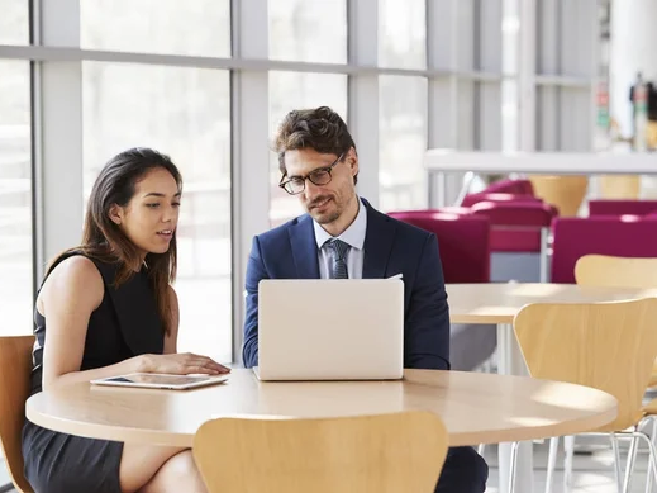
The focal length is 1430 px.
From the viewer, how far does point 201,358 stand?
11.0 feet

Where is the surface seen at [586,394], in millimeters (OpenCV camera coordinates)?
(554, 318, 3063)

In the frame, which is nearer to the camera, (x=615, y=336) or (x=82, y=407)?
(x=82, y=407)

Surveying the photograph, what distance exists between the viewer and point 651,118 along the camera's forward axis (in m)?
28.3

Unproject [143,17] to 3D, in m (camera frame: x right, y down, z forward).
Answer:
(-0.82, -1.01, 6.33)

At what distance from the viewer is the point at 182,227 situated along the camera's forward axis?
682 cm

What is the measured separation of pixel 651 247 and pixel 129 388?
15.0 feet

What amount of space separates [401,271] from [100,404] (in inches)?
40.1

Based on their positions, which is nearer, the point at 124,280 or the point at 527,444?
the point at 124,280

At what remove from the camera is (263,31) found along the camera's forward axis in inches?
279

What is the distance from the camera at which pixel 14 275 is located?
5.14m

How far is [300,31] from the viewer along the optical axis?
320 inches

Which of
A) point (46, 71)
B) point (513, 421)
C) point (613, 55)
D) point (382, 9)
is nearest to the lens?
point (513, 421)

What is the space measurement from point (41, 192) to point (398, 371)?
2.45m

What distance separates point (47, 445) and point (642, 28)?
29.3 metres

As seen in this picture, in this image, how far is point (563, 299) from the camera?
16.6 ft

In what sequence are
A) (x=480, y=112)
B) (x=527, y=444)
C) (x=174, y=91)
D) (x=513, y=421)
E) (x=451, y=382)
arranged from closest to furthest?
(x=513, y=421) → (x=451, y=382) → (x=527, y=444) → (x=174, y=91) → (x=480, y=112)

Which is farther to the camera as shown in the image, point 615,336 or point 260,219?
point 260,219

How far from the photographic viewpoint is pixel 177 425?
270 centimetres

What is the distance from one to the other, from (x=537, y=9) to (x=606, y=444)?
11445 millimetres

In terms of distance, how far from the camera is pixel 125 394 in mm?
3089

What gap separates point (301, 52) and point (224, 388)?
5225 mm

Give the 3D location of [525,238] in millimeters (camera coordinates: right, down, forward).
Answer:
(1296, -50, 9370)
